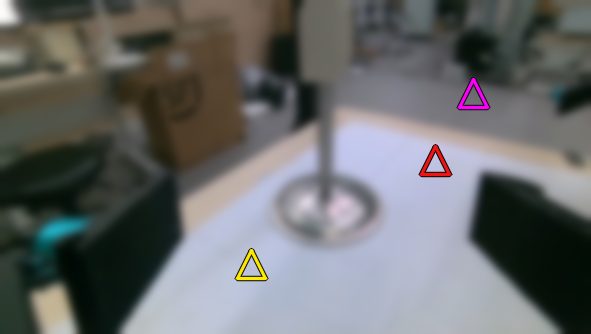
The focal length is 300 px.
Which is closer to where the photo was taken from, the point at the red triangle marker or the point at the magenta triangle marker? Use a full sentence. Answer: Depth-wise, of the point at the red triangle marker and the point at the magenta triangle marker, the nearer is the point at the red triangle marker.
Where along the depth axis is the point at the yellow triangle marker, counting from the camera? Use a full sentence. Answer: The point at the yellow triangle marker appears at a camera distance of 12.8 inches.
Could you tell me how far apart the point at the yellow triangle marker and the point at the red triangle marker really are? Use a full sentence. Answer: The point at the yellow triangle marker and the point at the red triangle marker are 13.4 inches apart.
